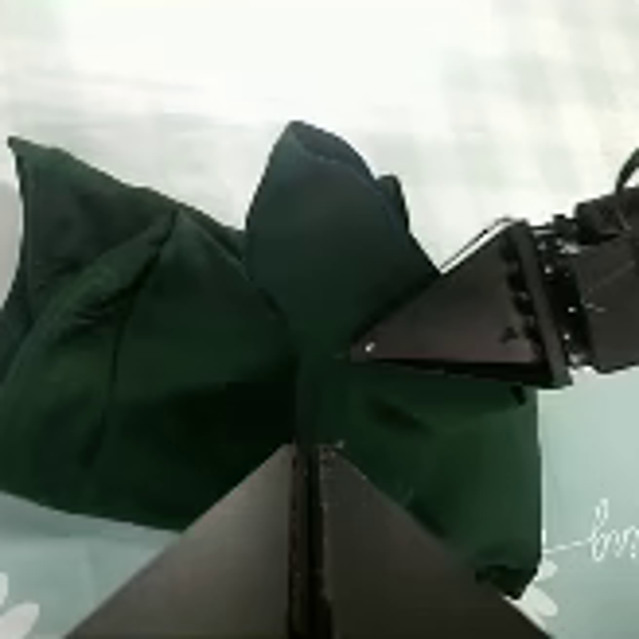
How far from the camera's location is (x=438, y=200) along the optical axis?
0.634 metres

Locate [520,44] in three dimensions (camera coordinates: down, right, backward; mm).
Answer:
(-216, 158, -740)

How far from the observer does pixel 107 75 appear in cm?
53.2

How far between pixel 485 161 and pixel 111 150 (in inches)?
11.03

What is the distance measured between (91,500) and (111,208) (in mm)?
150

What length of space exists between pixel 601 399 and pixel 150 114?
0.360 m

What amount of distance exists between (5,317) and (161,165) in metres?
0.133

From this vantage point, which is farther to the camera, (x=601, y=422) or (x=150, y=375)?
(x=601, y=422)

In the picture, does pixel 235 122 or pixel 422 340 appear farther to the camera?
pixel 235 122

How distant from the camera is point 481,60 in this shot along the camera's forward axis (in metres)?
0.708

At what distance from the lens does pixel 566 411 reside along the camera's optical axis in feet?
2.069

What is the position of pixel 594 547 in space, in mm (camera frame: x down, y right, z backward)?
(148, 178, -603)

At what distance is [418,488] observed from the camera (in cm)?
50.7

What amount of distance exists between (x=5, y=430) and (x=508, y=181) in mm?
410

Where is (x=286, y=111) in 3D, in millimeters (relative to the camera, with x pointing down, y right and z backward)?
(-132, -21, -593)

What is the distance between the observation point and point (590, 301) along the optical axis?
1.150 ft

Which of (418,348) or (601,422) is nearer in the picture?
(418,348)

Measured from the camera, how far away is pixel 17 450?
0.415 meters

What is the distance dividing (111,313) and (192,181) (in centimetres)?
11.4

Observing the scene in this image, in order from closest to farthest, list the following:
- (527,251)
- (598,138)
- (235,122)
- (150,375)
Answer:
1. (527,251)
2. (150,375)
3. (235,122)
4. (598,138)

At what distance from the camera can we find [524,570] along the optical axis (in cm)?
53.4

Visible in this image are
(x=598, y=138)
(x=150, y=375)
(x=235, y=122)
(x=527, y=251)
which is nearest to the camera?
(x=527, y=251)

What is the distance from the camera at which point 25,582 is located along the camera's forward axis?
1.373 feet
